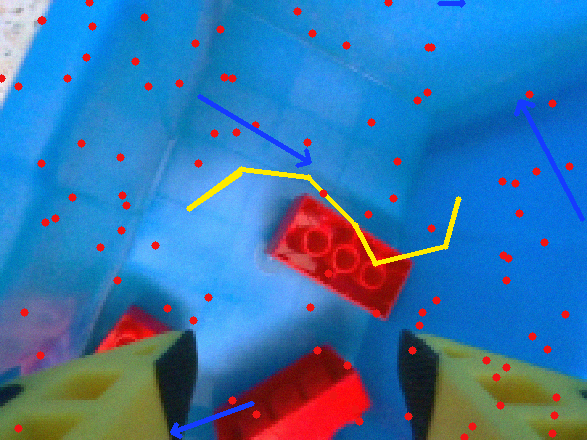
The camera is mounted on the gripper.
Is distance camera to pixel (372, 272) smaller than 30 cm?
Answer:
Yes
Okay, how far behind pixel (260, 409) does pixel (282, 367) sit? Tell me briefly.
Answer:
by 2.4 cm
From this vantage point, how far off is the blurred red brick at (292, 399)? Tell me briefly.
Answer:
Somewhere near 15.0 cm.
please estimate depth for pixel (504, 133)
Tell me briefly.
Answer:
The camera is 14.8 cm from pixel (504, 133).
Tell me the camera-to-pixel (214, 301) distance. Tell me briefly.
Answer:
About 17.3 cm.
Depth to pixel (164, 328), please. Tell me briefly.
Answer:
Its depth is about 15.6 cm.
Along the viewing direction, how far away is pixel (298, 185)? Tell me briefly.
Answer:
Its depth is about 18.4 cm.
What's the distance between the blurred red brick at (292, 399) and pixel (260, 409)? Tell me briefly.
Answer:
Estimated: 1.5 cm.
